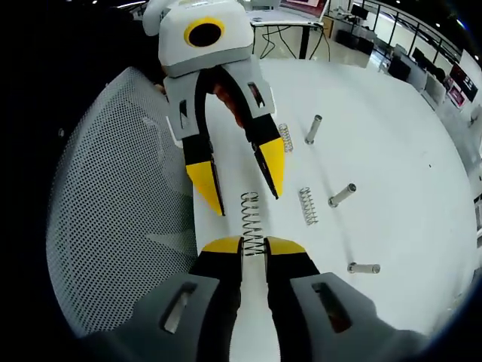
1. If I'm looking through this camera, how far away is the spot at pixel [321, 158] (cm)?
Depth: 25.8 centimeters.
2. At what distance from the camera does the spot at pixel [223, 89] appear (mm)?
Its depth is about 144 millimeters.
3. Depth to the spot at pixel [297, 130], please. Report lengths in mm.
Around 293 millimeters.
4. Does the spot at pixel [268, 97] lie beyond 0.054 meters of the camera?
Yes.
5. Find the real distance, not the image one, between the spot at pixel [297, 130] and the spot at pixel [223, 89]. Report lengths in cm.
About 19.4 centimeters apart.
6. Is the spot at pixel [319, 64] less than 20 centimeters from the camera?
No.
